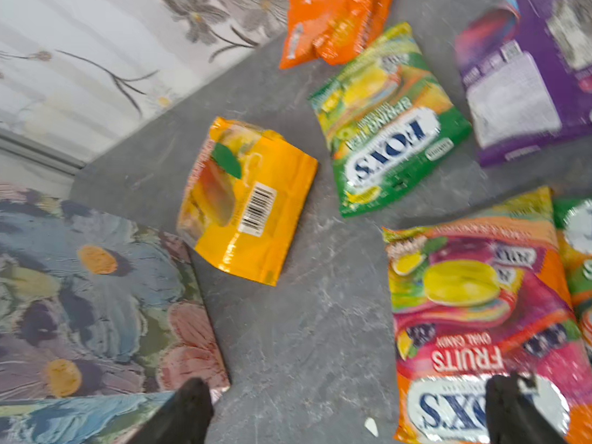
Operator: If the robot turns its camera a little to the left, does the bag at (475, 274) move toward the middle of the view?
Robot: No.
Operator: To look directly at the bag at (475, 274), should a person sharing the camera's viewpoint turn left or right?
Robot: Right.
